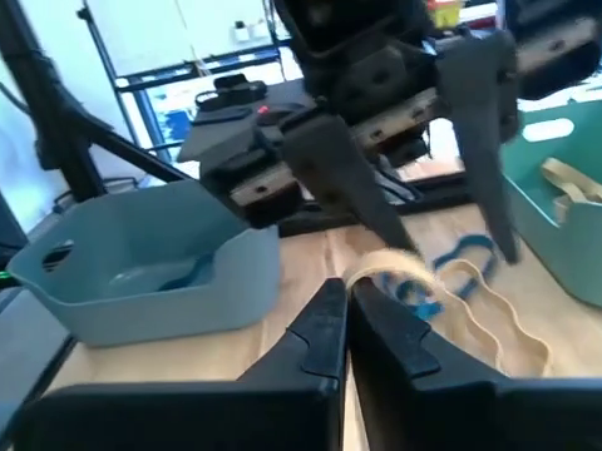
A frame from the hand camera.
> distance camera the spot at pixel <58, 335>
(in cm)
50.0 cm.
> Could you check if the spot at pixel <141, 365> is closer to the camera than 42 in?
Yes.
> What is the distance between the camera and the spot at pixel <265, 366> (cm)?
6.1 cm.
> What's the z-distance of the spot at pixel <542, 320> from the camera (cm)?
37.3 cm.
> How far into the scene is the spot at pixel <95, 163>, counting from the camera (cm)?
56.0 cm.
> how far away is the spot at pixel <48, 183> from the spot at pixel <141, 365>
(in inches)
125.1 in.
